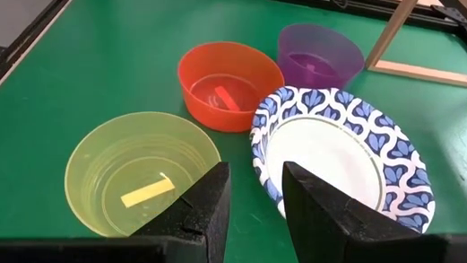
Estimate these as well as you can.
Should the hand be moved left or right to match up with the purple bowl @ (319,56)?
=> It's right for the purple bowl @ (319,56).
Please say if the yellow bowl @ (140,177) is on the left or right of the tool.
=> Looks like left.
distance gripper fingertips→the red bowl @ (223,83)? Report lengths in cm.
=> Roughly 27.5 cm.
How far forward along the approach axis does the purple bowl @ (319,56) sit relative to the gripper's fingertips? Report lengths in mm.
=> That'd be 351 mm.
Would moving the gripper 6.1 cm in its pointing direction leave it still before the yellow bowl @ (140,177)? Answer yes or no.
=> yes
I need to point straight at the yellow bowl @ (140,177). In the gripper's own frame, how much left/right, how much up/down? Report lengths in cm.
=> It's 9.9 cm to the left and 8.1 cm down in the gripper's frame.
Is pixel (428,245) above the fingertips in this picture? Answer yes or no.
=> No.
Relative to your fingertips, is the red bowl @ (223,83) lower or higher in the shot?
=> In the shot, the red bowl @ (223,83) appears higher than the fingertips.
